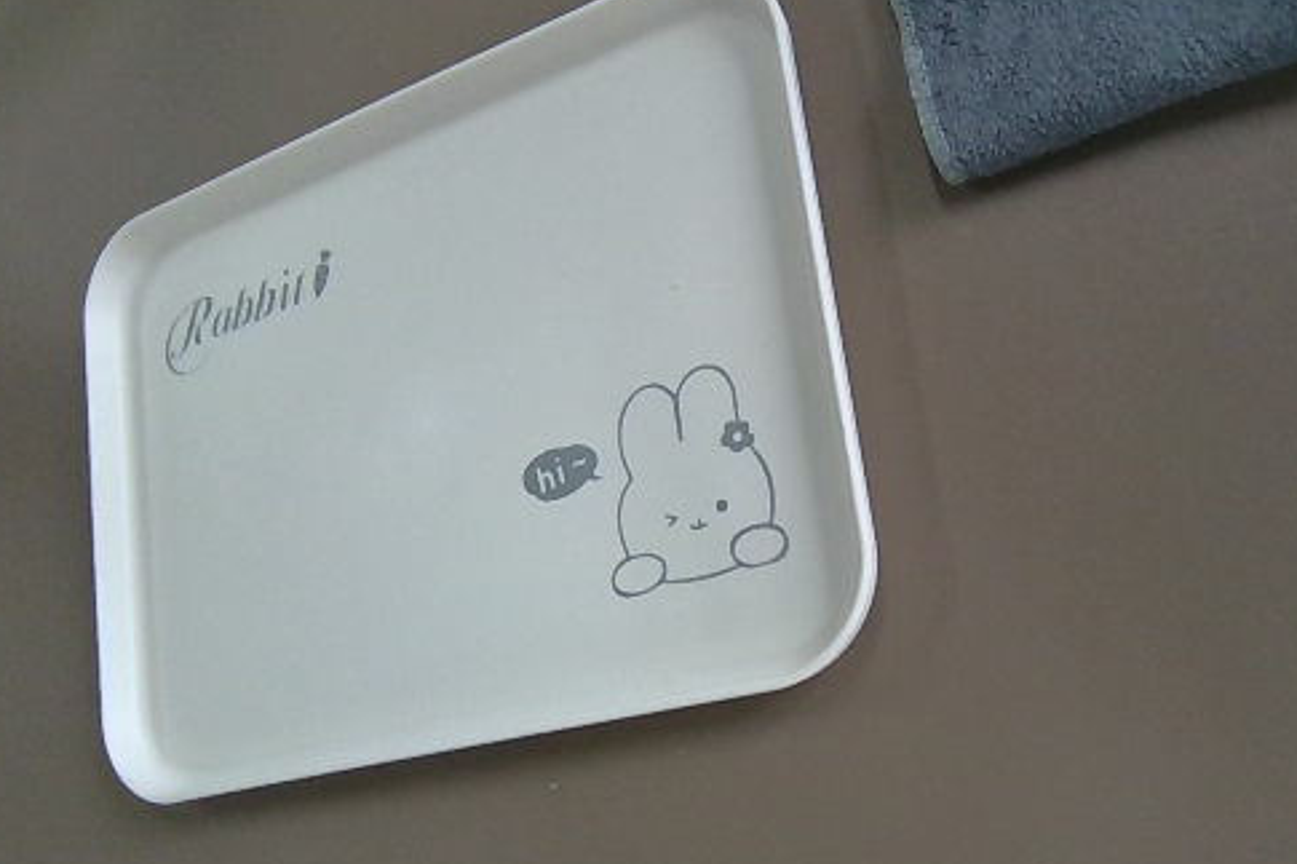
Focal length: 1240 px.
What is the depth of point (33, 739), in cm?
48.6
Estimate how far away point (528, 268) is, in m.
0.40
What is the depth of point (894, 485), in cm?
34.1
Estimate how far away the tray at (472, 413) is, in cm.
42.7
